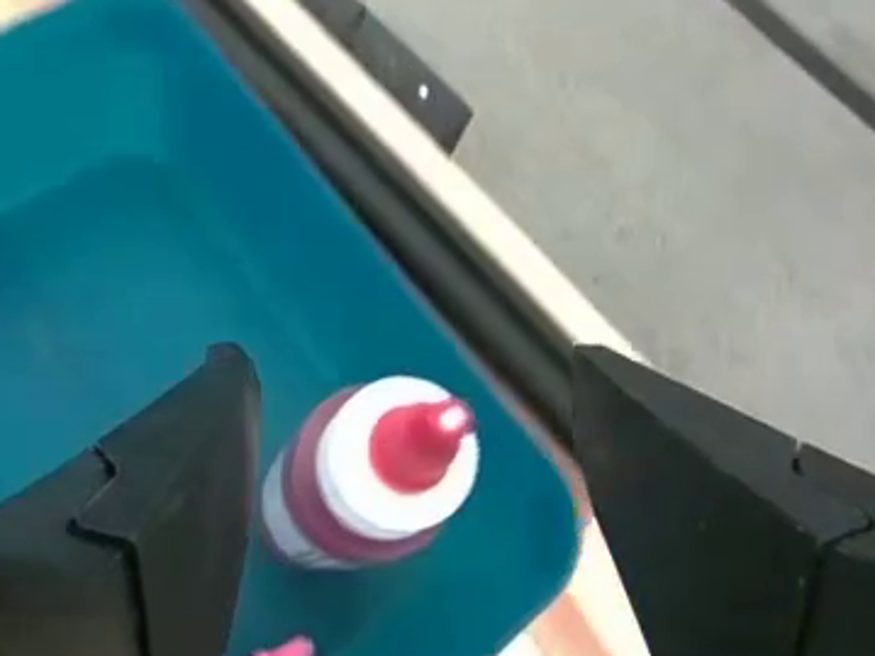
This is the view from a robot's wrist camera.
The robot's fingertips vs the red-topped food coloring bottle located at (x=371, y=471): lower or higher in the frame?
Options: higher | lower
higher
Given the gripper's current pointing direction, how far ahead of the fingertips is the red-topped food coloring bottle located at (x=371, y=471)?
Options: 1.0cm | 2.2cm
2.2cm
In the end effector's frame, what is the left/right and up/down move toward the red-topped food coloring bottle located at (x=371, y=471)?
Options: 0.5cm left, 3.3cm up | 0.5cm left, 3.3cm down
0.5cm left, 3.3cm down
